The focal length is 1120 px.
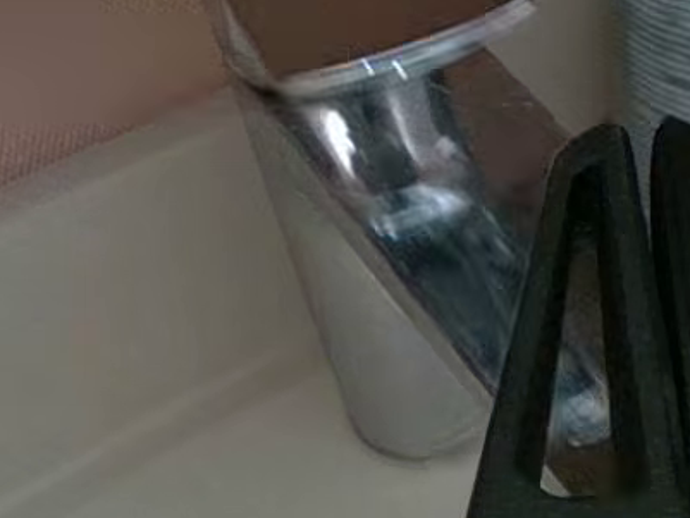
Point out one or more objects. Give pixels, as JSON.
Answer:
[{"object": "chrome faucet", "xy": [351, 88]}]

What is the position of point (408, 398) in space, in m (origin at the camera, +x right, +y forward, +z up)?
(0.017, 0.291, -0.036)

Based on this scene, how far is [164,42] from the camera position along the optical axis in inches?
11.55

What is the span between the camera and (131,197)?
304 millimetres

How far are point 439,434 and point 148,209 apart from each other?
98mm

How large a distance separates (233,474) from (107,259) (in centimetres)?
7.0

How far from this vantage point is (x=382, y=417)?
0.298 m

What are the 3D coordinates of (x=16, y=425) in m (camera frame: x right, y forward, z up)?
(-0.087, 0.326, -0.045)

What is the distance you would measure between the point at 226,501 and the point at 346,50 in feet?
0.622

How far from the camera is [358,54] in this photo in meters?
0.158

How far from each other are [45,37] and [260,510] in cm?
13.5

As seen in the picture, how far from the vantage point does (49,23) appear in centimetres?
27.8

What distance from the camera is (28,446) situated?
0.331 m

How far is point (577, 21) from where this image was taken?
31.7 cm

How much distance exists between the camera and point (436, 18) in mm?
160
